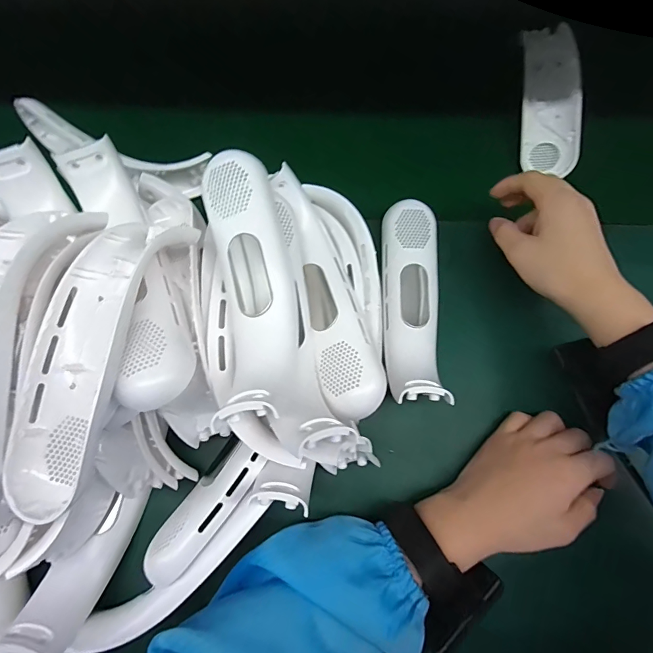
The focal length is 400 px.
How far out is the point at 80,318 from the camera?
0.812ft

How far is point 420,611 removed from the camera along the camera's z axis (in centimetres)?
26.5

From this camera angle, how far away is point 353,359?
11.36 inches

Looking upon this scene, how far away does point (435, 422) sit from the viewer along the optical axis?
1.189ft

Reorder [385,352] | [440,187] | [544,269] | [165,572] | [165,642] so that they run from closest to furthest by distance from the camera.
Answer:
[165,642], [165,572], [544,269], [385,352], [440,187]

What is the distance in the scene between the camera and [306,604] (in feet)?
0.85

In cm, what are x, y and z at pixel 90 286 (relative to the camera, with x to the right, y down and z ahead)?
(-14.9, -2.5, 25.3)

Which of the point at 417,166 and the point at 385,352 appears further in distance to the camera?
the point at 417,166

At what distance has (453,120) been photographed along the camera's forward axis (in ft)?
1.54

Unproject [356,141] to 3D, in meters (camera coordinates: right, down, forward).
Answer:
(0.036, -0.223, 0.484)

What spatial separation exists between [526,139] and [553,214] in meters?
0.17

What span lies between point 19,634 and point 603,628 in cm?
41.8

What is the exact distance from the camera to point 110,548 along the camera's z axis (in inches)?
12.16

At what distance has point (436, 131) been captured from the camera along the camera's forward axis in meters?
0.48

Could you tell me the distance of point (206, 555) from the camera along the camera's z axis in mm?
280

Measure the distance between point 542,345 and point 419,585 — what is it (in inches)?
8.39

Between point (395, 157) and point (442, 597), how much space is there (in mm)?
448

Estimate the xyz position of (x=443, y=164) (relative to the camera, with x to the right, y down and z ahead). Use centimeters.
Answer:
(14.1, -19.5, 48.3)

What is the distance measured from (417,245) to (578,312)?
0.469 ft

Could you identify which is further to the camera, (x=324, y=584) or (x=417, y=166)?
(x=417, y=166)

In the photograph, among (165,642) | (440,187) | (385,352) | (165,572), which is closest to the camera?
(165,642)

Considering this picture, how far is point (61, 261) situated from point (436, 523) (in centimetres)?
30.6
